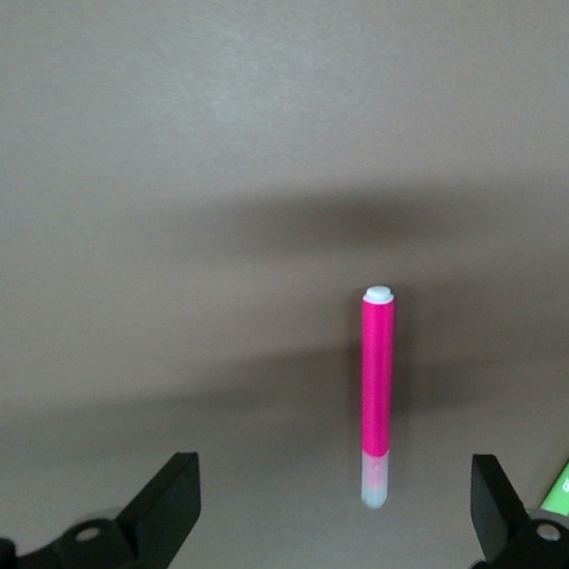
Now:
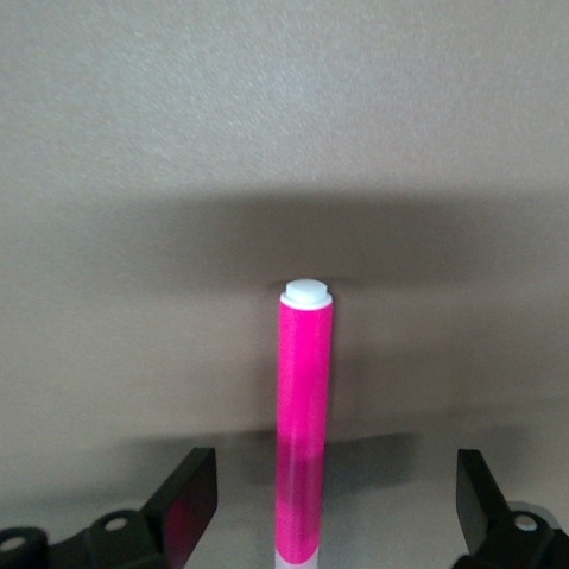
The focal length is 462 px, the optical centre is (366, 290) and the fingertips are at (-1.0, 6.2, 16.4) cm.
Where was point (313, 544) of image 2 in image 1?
[386, 446]
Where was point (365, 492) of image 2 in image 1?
[416, 413]
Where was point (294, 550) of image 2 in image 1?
[375, 448]
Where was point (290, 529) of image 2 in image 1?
[372, 435]
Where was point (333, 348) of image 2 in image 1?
[395, 328]
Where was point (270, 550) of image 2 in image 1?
[357, 449]
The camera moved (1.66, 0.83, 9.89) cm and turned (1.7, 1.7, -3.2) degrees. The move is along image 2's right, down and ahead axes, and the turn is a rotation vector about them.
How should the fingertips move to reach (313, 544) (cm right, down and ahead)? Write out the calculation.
Match in image 1: (386, 446)
Lens distortion: small
Corrected for the turn = (386, 446) rotated by (-1.7, -1.7, 3.2) degrees = (363, 462)
Shift in y = 462 - 544 = -82 px
Pixels from centre = 462 - 290 = 172 px
Depth = (focal length * move down - pixels from centre * move ahead) / shift = (462 * 0.83 - 172 * 9.89) / (-82) = (383.46 - 1701.08) / (-82) = -1317.62 / (-82) = 16.1 cm
Right of the camera ~ -1.9 cm
Down from the camera ~ 9.0 cm
Offset = (right, down, depth) - fingertips = (-1.9, 9.0, 16.1) - (-1.0, 6.2, 16.4) = (-0.9, 2.8, -0.3) cm
Between the fingers? no
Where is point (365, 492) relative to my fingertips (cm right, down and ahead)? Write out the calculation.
Match in image 1: (416, 413)
Lens distortion: small
Corrected for the turn = (416, 413) rotated by (-1.7, -1.7, 3.2) degrees = (395, 430)
Shift in y = 430 - 492 = -62 px
Pixels from centre = 430 - 290 = 140 px
Depth = (focal length * move down - pixels from centre * move ahead) / shift = (462 * 0.83 - 140 * 9.89) / (-62) = (383.46 - 1384.6) / (-62) = -1001.14 / (-62) = 16.1 cm
Right of the camera = (x - centre x) * depth / focal length = (365 - 366) * 16.1 / 462 = 0.0 cm
Down from the camera = (y - centre y) * depth / focal length = (492 - 290) * 16.1 / 462 = 7.0 cm
Offset = (right, down, depth) - fingertips = (0.0, 7.0, 16.1) - (-1.0, 6.2, 16.4) = (1.0, 0.8, -0.3) cm
Between the fingers? yes
